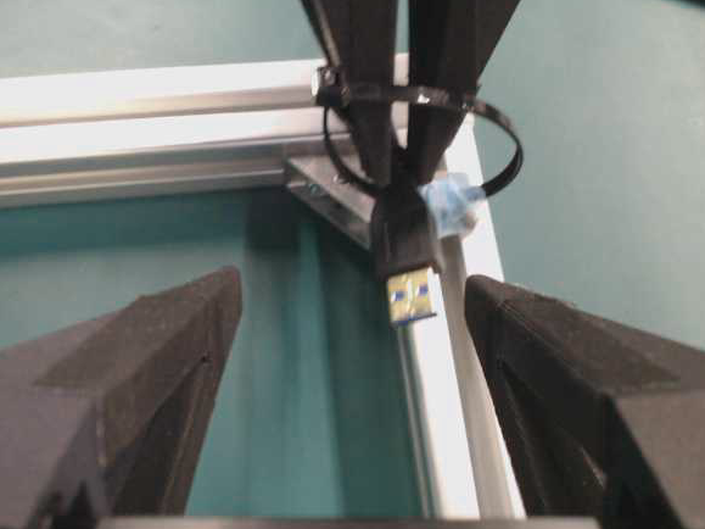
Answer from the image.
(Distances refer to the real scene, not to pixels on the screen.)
straight-line distance the spot at x=79, y=251 to the spot at x=251, y=507 ... 9.7 centimeters
the spot at x=251, y=507 distance to camera ... 21.7 centimeters
farther one between the spot at x=199, y=323 and the spot at x=79, y=251 ... the spot at x=79, y=251
the spot at x=210, y=194 camera distance ... 25.6 centimeters
estimated depth of the spot at x=465, y=333 ... 21.4 centimeters
3D distance between the spot at x=656, y=299 and the spot at x=210, y=194 ... 14.9 centimeters
sensor-to-spot at x=197, y=82 distance ... 23.5 centimeters
the spot at x=656, y=299 depth estimate ... 25.0 centimeters
